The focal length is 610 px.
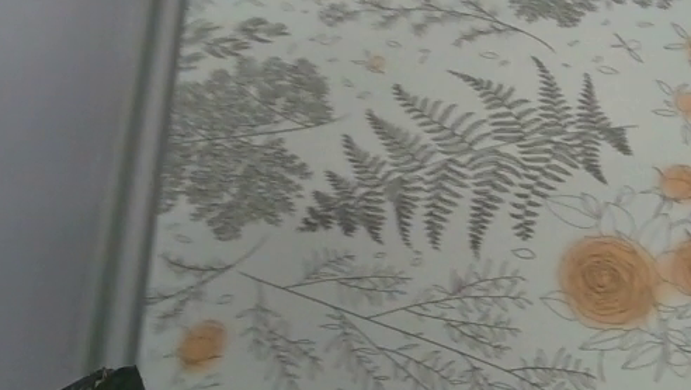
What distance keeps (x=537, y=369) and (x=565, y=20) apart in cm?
18.1

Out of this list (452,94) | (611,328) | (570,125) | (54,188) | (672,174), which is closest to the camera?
(611,328)

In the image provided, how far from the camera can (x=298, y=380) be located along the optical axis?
25.3cm

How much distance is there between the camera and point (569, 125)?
277 mm

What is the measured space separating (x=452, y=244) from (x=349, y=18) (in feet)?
0.485

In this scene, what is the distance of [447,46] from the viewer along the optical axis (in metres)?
0.315

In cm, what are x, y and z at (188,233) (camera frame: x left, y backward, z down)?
(7.2, -29.8, 1.8)

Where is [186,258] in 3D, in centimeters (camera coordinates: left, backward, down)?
(7.2, -29.2, 2.9)

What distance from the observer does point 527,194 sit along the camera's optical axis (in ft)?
0.876

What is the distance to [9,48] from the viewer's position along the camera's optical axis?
1.012 feet

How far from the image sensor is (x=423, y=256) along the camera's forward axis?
10.43 inches

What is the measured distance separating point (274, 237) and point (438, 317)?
0.278ft

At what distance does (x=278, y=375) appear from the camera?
256 mm

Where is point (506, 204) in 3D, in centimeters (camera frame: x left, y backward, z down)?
(-7.3, -26.7, 0.4)

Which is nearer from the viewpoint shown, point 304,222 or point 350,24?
point 304,222

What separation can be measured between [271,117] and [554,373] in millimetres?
184

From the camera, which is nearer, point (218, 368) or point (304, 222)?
point (218, 368)

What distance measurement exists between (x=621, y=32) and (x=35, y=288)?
1.020 ft

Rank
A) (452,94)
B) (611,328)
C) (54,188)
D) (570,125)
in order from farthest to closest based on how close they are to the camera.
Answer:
(54,188) → (452,94) → (570,125) → (611,328)

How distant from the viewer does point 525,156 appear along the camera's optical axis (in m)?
0.275

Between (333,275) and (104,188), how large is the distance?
147 millimetres

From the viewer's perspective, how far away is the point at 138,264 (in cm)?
30.2

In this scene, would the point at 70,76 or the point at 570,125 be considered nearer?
the point at 570,125
